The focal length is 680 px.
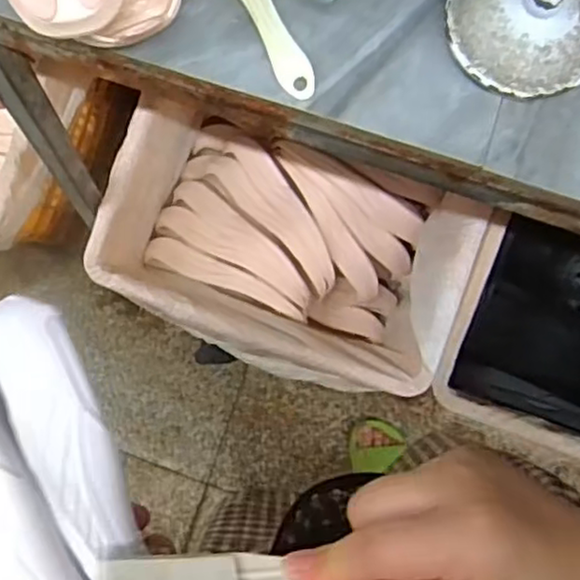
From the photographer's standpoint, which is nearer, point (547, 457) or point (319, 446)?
point (547, 457)

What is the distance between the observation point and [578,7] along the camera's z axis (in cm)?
43.9

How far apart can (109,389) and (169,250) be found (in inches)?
14.44

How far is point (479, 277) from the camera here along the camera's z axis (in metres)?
0.865

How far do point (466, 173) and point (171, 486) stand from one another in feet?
3.311

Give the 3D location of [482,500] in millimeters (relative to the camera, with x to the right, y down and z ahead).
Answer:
(69, 76, 261)

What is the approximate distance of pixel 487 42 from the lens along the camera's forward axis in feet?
1.426

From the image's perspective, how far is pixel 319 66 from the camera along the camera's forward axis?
443 mm

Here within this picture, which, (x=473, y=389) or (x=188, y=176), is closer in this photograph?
(x=473, y=389)

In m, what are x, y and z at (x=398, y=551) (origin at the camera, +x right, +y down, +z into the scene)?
(0.039, 0.095, 0.259)

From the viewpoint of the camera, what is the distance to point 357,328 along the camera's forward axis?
1146 millimetres

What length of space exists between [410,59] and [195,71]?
0.476 ft

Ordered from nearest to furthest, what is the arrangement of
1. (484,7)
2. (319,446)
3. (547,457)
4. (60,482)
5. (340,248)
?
(60,482)
(484,7)
(547,457)
(340,248)
(319,446)

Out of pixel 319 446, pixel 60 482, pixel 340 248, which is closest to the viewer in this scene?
pixel 60 482

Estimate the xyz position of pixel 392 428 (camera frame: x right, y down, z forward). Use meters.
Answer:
(0.188, 0.255, 1.306)

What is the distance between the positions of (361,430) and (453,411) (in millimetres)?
446

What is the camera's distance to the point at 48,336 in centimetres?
28.5

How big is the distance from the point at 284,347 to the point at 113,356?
565 mm

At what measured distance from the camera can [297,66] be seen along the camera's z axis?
0.438m

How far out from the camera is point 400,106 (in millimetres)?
447

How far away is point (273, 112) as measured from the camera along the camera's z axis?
44.9cm

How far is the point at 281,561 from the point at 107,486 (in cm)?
7.6

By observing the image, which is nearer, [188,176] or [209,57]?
[209,57]
